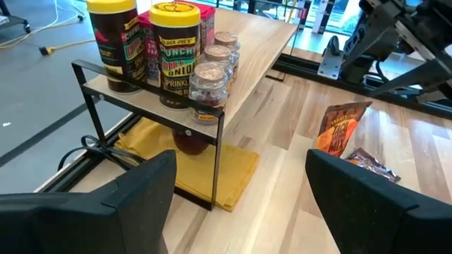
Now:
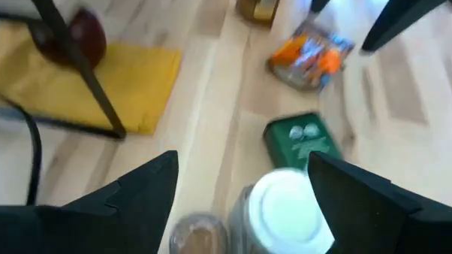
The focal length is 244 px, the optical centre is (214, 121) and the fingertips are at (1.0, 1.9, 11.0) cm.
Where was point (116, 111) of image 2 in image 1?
[216, 190]
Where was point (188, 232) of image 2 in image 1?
out of view
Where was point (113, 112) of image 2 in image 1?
[216, 191]
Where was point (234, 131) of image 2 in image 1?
[293, 223]
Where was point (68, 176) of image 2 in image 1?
[170, 228]
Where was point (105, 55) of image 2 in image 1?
[207, 146]
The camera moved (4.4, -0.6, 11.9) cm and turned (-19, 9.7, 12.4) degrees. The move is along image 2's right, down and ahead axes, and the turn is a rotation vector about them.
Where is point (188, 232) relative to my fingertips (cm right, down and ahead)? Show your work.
In image 1: out of view, so can't triangulate
Depth ≈ 19.4 cm
Right of the camera = (x - centre x) · depth / focal length = (188 - 214) · 19.4 / 244 = -2.1 cm
Down from the camera = (y - centre y) · depth / focal length = (232 - 121) · 19.4 / 244 = 8.8 cm
Offset = (right, down, depth) - fingertips = (-2.1, 8.8, 19.4) - (1.0, 1.9, 11.0) = (-3.1, 6.9, 8.4) cm
If I closed now, would that point be between the fingertips? no
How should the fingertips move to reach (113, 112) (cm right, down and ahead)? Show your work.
In image 1: (216, 191)
Lens distortion: small
Without the rotation = (216, 191) rotated by (19, -9.7, -12.4) degrees = (181, 111)
Disparity in x = 181 - 113 = 68 px
Pixels from centre = 181 - 214 = -33 px
Depth = (focal length · move right - pixels from centre · move ahead) / disparity = (244 · 4.4 - (-33) · 11.9) / 68 = (1073.6 - (-392.7)) / 68 = 1466.3 / 68 = 21.6 cm
Right of the camera = (x - centre x) · depth / focal length = (113 - 214) · 21.6 / 244 = -8.9 cm
Down from the camera = (y - centre y) · depth / focal length = (112 - 121) · 21.6 / 244 = -0.8 cm
Offset = (right, down, depth) - fingertips = (-8.9, -0.8, 21.6) - (1.0, 1.9, 11.0) = (-9.9, -2.7, 10.6) cm
If I closed now, would that point be between the fingertips? no
